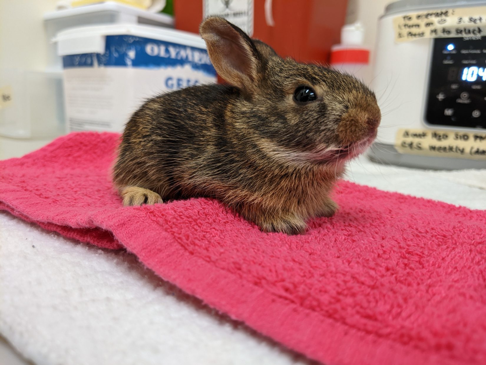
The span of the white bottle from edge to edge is 6.3 centimeters.
